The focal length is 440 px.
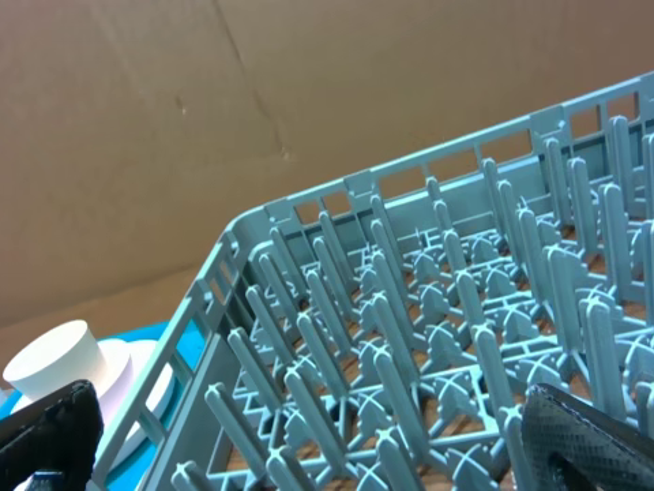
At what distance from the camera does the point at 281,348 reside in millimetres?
382

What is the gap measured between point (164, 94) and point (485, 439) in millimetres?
536

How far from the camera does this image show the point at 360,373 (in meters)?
0.35

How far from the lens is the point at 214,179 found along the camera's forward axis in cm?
62.0

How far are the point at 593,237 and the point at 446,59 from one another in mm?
267

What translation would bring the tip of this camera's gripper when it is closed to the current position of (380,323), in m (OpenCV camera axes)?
(0.039, 0.017, 0.195)

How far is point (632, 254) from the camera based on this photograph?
0.33 meters

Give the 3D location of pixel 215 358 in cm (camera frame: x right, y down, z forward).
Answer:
(-9.1, 9.2, 35.9)

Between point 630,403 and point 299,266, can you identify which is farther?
point 299,266

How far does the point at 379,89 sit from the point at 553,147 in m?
0.21

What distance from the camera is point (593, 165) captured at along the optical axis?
0.42 metres

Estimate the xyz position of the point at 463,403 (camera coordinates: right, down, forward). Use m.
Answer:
(0.085, 0.098, 0.278)

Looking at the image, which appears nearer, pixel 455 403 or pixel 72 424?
pixel 72 424

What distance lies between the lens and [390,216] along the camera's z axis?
1.548 ft

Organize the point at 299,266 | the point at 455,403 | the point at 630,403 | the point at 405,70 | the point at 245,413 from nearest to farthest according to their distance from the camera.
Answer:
1. the point at 630,403
2. the point at 455,403
3. the point at 245,413
4. the point at 299,266
5. the point at 405,70

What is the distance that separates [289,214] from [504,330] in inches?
9.85

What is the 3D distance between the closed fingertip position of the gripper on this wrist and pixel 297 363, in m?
0.29

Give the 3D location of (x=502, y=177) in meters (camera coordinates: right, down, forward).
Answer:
(0.174, -0.067, 0.447)

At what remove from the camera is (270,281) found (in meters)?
0.44

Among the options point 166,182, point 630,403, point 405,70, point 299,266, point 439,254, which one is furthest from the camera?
point 166,182

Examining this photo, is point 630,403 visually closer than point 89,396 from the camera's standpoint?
No

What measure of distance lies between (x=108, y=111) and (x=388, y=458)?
0.57 m

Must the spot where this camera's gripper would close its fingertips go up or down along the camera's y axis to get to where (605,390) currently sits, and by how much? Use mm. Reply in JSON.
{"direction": "down", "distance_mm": 36}

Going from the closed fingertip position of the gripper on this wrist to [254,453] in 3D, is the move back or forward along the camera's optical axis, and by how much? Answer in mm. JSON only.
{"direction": "forward", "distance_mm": 185}

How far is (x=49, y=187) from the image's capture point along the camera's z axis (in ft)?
2.17

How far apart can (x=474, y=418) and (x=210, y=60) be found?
0.49 meters

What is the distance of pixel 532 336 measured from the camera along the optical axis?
1.005 feet
